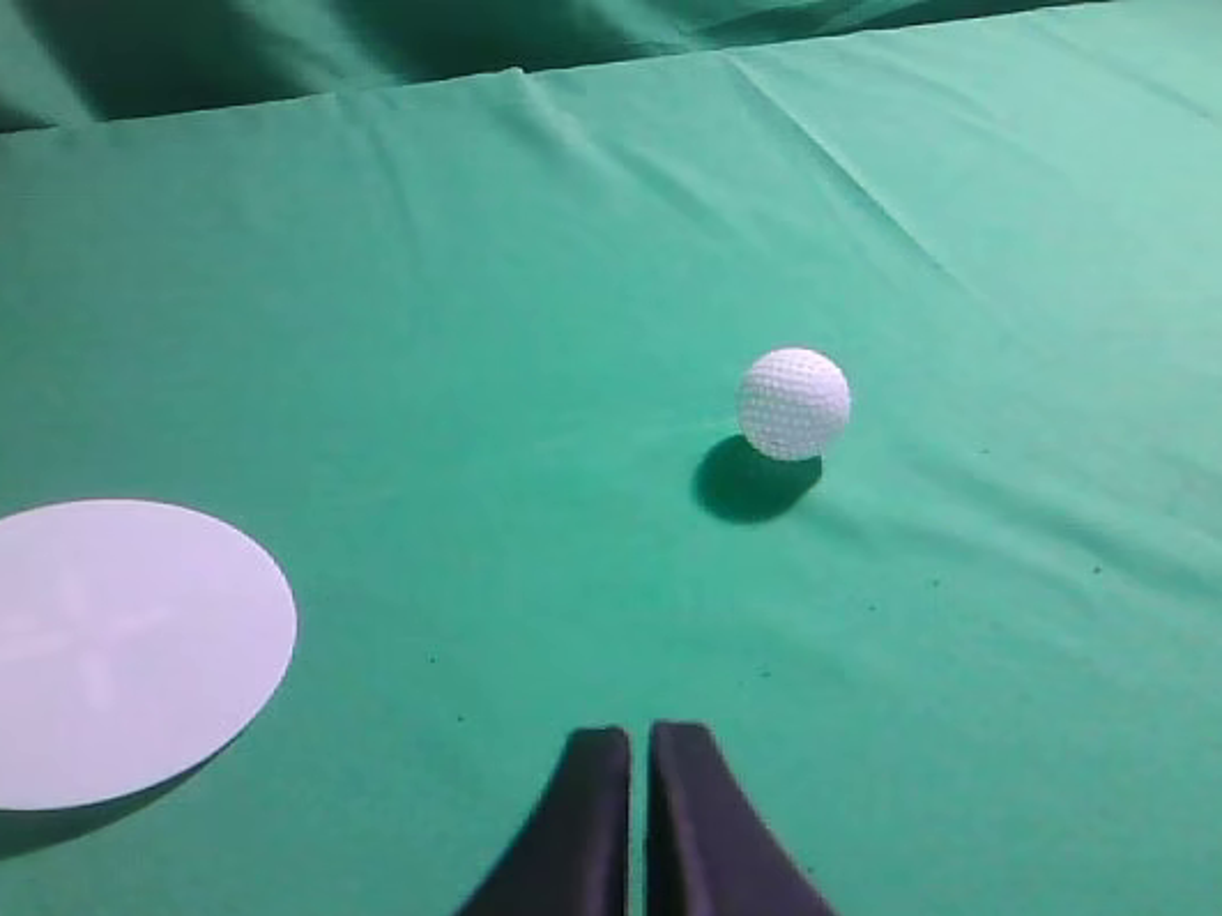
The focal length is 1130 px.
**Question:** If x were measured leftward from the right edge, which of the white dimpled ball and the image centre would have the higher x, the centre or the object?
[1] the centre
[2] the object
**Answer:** [1] the centre

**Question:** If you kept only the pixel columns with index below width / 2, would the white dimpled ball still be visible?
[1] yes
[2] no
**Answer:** [2] no

